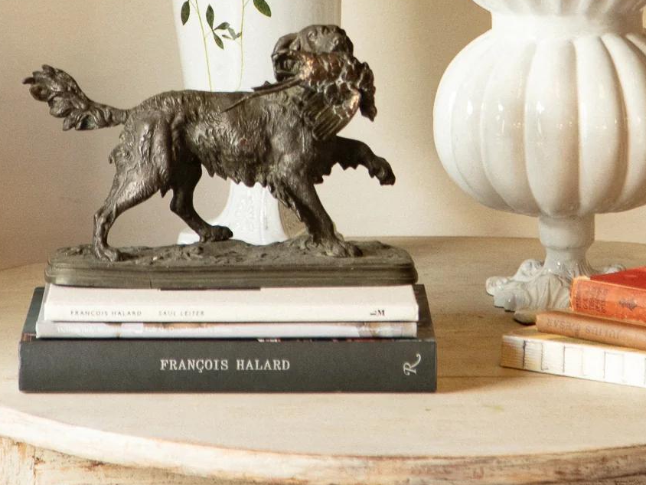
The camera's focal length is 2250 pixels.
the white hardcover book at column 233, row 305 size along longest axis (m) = 0.27
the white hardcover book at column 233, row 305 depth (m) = 1.62
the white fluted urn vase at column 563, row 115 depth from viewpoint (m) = 1.78
